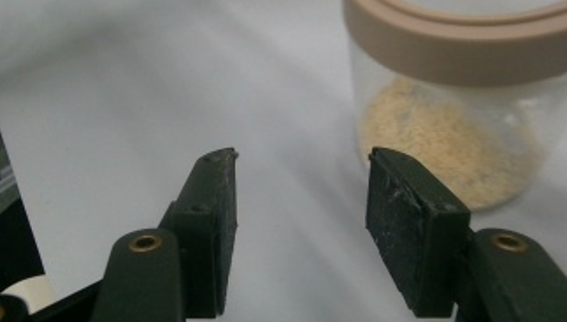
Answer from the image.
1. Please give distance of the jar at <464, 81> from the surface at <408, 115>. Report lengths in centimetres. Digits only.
9.4
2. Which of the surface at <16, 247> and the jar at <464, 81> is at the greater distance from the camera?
surface at <16, 247>
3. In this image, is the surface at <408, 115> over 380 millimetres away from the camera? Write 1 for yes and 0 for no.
0
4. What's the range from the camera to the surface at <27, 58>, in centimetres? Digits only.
30.9
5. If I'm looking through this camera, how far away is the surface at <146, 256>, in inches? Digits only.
2.6
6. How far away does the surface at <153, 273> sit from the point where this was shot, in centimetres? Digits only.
6.1
